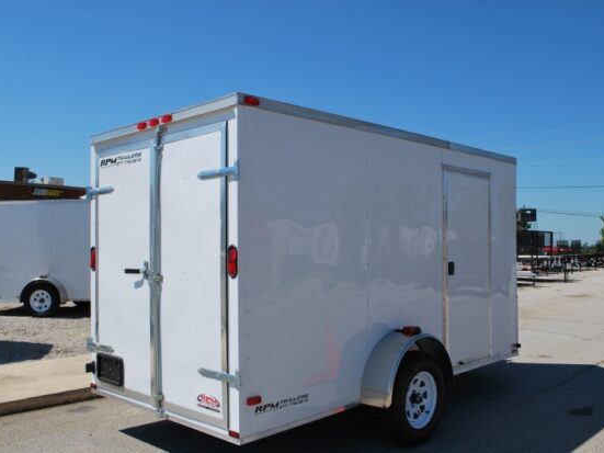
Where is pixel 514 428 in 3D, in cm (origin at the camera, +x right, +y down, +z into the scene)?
(204, 193, 556)

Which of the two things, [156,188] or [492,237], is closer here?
[156,188]

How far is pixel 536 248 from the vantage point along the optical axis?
28.0m

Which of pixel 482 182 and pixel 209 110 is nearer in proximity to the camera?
pixel 209 110

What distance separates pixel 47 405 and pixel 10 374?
4.55 feet

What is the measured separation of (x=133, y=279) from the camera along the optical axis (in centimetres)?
488

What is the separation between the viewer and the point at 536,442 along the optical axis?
16.8 ft

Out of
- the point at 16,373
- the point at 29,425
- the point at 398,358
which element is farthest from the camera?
the point at 16,373

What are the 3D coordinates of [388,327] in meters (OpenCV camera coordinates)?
(0.77, 0.89, 5.15)

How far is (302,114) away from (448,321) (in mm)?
2730

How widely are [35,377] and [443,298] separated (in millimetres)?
4979

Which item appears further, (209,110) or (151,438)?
(151,438)

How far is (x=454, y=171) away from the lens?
5.96 m

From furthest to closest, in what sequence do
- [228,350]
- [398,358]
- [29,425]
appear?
1. [29,425]
2. [398,358]
3. [228,350]

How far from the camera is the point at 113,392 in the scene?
5061mm

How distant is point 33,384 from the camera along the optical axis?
6.78m

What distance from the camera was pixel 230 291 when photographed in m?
4.03

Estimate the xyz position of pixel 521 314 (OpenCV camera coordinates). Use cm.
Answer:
(558, 223, 1476)

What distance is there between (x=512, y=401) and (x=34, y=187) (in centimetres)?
2652

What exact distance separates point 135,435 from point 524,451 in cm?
343

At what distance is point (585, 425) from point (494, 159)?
291cm

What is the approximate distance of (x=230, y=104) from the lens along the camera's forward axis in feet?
13.2

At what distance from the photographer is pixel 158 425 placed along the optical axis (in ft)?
18.5
